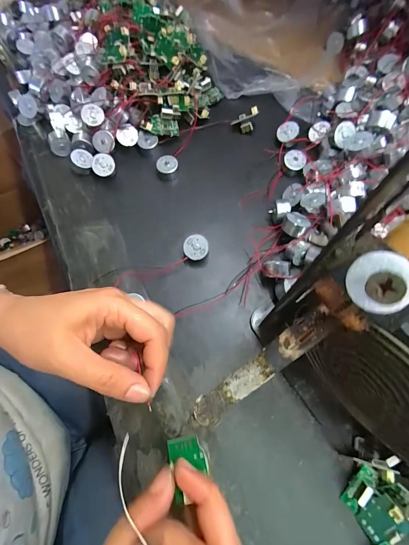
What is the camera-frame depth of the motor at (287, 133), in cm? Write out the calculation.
Edges: (276, 132), (299, 132)
Real size across the line of sight ~ 2.6 cm
Apparent size = 299 - 276 = 23 px
Focal length ~ 270 px
Depth = focal length * real size / apparent size = 270 * 2.6 / 23 = 30.5 cm
